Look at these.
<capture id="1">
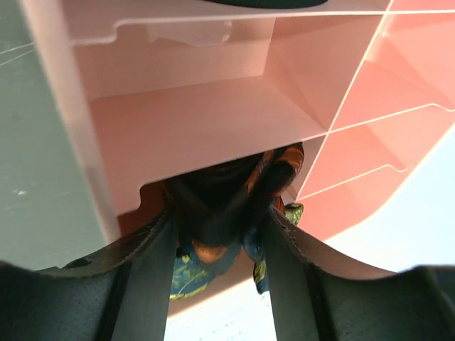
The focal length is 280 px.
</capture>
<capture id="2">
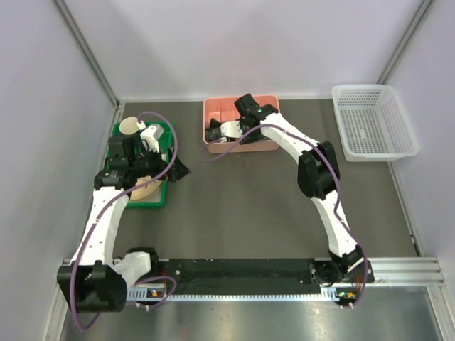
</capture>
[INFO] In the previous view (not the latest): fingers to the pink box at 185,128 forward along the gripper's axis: 0.025 m
